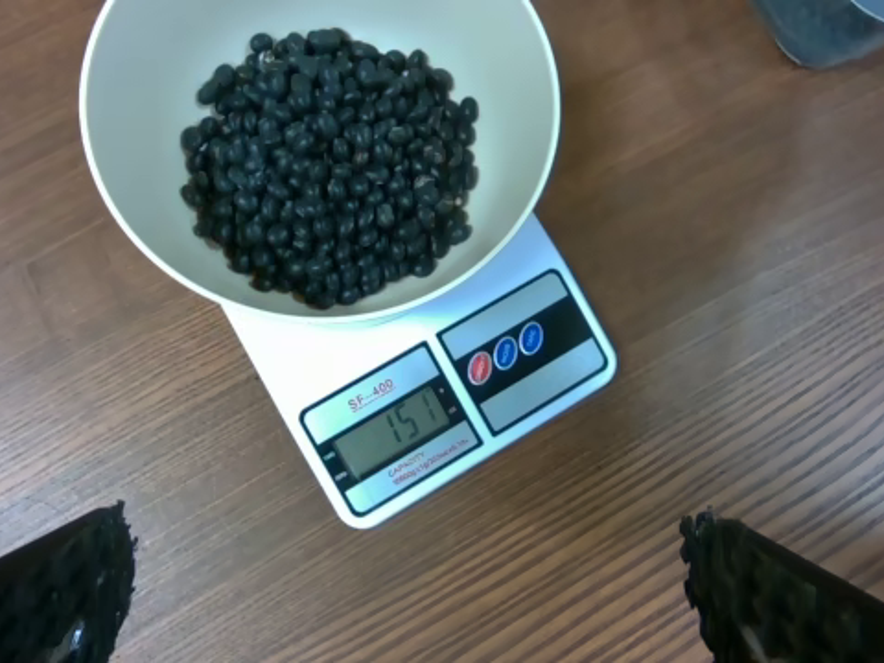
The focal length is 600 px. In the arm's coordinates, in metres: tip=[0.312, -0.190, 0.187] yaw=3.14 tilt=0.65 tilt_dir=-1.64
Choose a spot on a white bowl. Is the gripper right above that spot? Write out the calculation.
White bowl: pixel (518, 93)
Spot straight below the gripper: (399, 480)
Error right in the picture ≈ 0.044 m
Error up in the picture ≈ 0.156 m
Picture right, in the arm's axes = (cos(yaw), sin(yaw)) = (cos(3.14), sin(3.14)) = (-1.000, 0.002)
Picture up, in the arm's axes = (-sin(yaw), cos(yaw)) = (-0.002, -1.000)
Move = error right × picture right + error up × picture up = 0.044 × (-1.000, 0.002) + 0.156 × (-0.002, -1.000) = (-0.044, -0.156) m
New position = tip + move = (0.312, -0.190) + (-0.044, -0.156) = (0.268, -0.346) m
Distance to move = √((-0.044)² + (-0.156)²) = 0.162 m
Lined up (within 0.02 m)? 0.162 ≥ 0.02, so no
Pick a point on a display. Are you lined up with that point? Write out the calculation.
Display: pixel (393, 428)
Spot straight below the gripper: (399, 480)
Error right in the picture ≈ -0.004 m
Error up in the picture ≈ 0.024 m
Picture right, in the arm's axes = (cos(yaw), sin(yaw)) = (cos(3.14), sin(3.14)) = (-1.000, 0.002)
Picture up, in the arm's axes = (-sin(yaw), cos(yaw)) = (-0.002, -1.000)
Move = error right × picture right + error up × picture up = -0.004 × (-1.000, 0.002) + 0.024 × (-0.002, -1.000) = (0.004, -0.024) m
New position = tip + move = (0.312, -0.190) + (0.004, -0.024) = (0.316, -0.214) m
Distance to move = √(0.004² + (-0.024)²) = 0.024 m
Lined up (within 0.02 m)? 0.024 ≥ 0.02, so no
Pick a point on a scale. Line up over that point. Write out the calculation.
Scale: pixel (459, 398)
Spot straight below the gripper: (399, 480)
Error right in the picture ≈ 0.027 m
Error up in the picture ≈ 0.038 m
Picture right, in the arm's axes = (cos(yaw), sin(yaw)) = (cos(3.14), sin(3.14)) = (-1.000, 0.002)
Picture up, in the arm's axes = (-sin(yaw), cos(yaw)) = (-0.002, -1.000)
Move = error right × picture right + error up × picture up = 0.027 × (-1.000, 0.002) + 0.038 × (-0.002, -1.000) = (-0.027, -0.038) m
New position = tip + move = (0.312, -0.190) + (-0.027, -0.038) = (0.285, -0.228) m
Distance to move = √((-0.027)² + (-0.038)²) = 0.047 m
Lined up already (within 0.02 m)? 0.047 ≥ 0.02, so no
